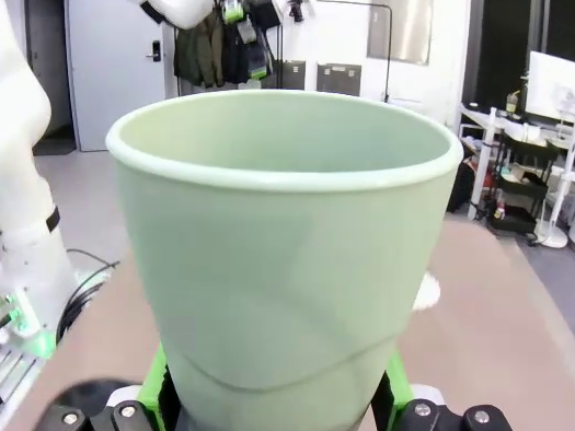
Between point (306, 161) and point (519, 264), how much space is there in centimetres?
254.7

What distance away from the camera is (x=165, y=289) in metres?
0.075

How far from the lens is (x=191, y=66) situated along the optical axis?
3.517 m

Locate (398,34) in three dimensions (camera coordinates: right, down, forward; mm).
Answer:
(1082, -1763, 3491)

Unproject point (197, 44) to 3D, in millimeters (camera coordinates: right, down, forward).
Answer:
(-803, -1588, 3367)

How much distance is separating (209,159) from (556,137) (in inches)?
119.49

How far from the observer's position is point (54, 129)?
15.369 feet

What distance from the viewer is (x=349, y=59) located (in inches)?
143.28

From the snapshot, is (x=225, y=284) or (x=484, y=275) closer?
(x=225, y=284)

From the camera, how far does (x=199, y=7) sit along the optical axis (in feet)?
2.158

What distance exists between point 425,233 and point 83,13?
4.346 m

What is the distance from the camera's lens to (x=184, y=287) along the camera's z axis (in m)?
0.071

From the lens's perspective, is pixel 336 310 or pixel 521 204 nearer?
pixel 336 310

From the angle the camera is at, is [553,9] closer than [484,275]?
No

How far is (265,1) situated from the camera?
554mm

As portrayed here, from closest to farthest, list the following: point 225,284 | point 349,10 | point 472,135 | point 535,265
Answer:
point 225,284 < point 535,265 < point 472,135 < point 349,10

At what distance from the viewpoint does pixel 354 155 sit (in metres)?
0.119

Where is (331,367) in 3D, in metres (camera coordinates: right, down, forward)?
(0.010, 0.033, 0.081)

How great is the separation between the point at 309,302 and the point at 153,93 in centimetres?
400.8

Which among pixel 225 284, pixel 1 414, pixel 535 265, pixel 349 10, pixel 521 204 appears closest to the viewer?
pixel 225 284

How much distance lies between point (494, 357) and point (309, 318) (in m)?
0.416

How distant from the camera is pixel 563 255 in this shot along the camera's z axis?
2301mm

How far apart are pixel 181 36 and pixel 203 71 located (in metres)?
0.436
